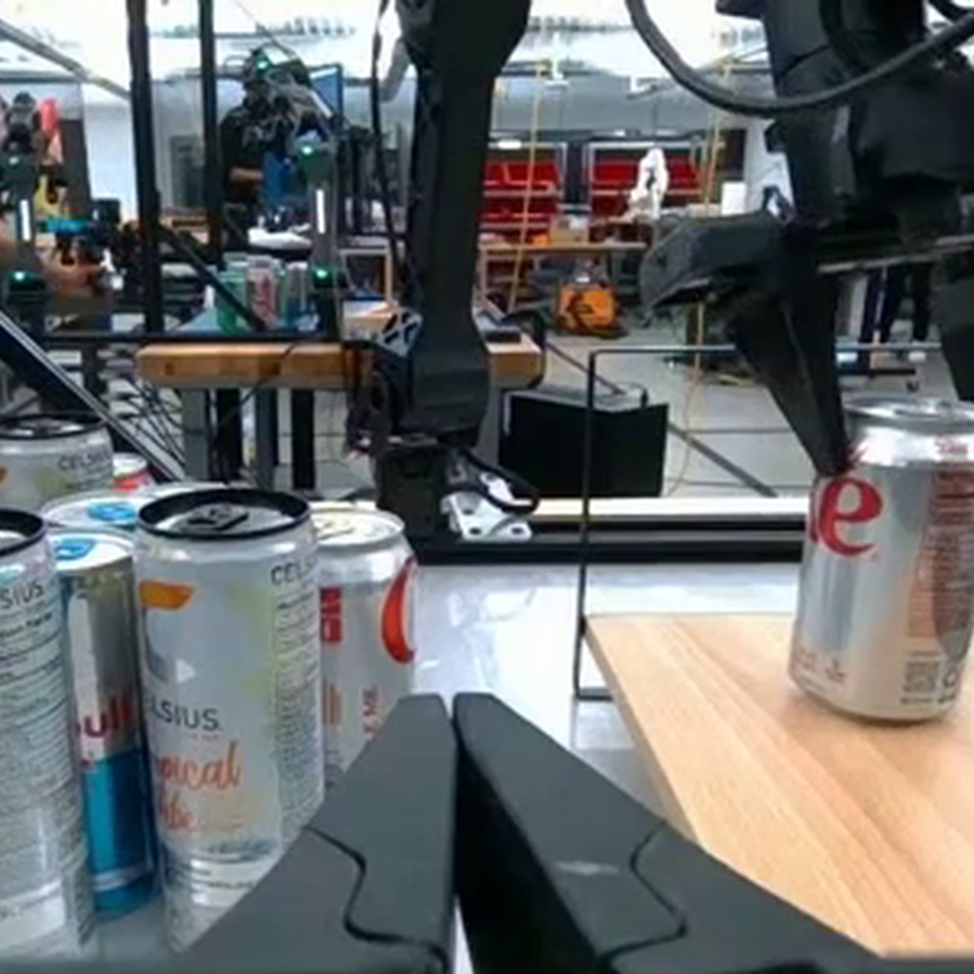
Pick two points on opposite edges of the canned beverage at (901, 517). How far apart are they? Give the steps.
Real size ≈ 13.3 cm
Edge pixels: (865, 717), (923, 399)
Size in the image = √((923 - 865)² + (717 - 399)²) = 323 px
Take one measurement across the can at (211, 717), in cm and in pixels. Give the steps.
Real size ≈ 5.6 cm
Edge pixels: (148, 719), (320, 714)
Size in the image = √((320 - 148)² + (719 - 714)²) = 172 px
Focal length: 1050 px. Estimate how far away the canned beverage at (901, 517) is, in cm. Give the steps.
Depth = focal length · real size / size in the image = 1050 · 13.3 / 323 = 43.2 cm
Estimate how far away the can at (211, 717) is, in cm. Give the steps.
Depth = focal length · real size / size in the image = 1050 · 5.6 / 172 = 34.2 cm
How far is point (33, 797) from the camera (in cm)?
31.4
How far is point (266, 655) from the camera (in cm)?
32.5
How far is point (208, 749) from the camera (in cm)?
33.4
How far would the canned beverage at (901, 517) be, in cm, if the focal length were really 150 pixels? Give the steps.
Depth = focal length · real size / size in the image = 150 · 13.3 / 323 = 6.2 cm
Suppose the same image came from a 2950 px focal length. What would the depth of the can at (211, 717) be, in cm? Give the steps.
Depth = focal length · real size / size in the image = 2950 · 5.6 / 172 = 96.0 cm
